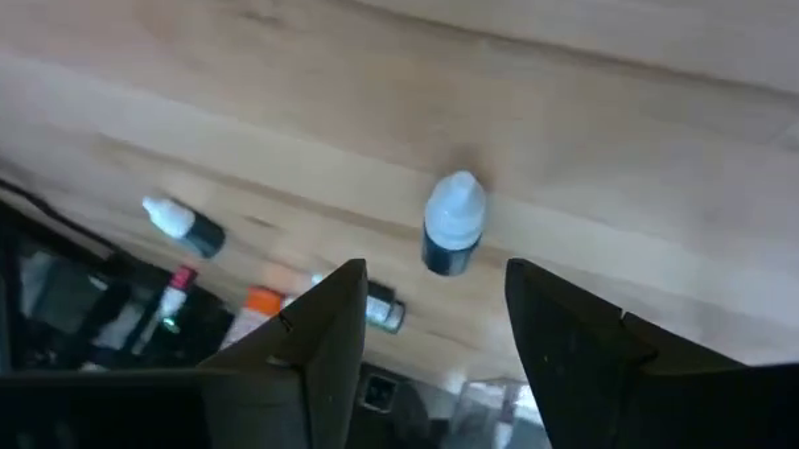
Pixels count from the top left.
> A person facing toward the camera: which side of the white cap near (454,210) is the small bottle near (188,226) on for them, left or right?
right
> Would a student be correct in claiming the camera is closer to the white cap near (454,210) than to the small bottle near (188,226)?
yes
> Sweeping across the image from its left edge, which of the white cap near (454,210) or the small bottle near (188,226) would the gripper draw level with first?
the small bottle
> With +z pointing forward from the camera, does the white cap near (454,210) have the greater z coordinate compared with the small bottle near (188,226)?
no
